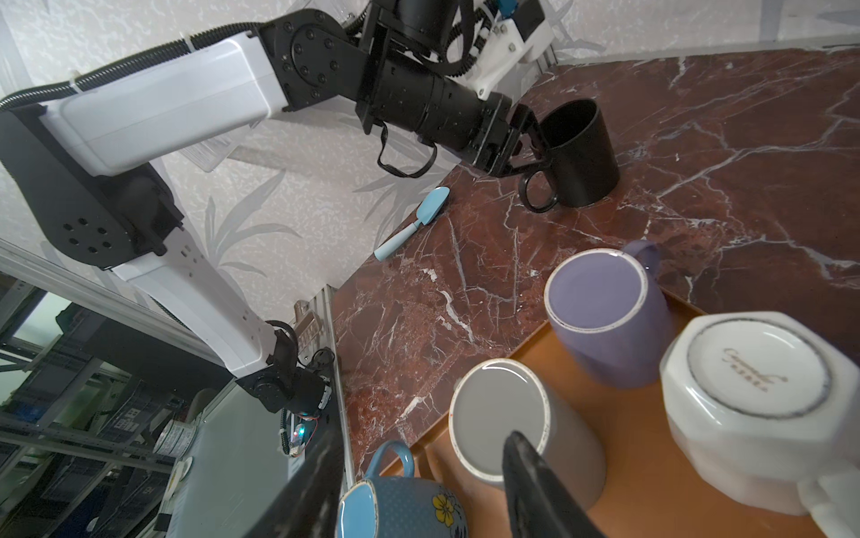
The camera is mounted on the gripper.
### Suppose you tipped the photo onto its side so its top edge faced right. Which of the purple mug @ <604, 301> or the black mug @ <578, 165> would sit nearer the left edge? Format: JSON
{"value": "the purple mug"}

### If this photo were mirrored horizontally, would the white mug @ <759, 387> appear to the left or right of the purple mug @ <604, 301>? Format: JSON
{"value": "left"}

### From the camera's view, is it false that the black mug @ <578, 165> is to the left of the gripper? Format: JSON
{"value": "yes"}

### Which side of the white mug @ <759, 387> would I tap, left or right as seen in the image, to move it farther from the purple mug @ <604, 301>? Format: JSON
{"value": "left"}

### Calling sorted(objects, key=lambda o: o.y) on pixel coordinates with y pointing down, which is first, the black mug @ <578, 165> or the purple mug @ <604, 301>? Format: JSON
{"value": "the black mug"}

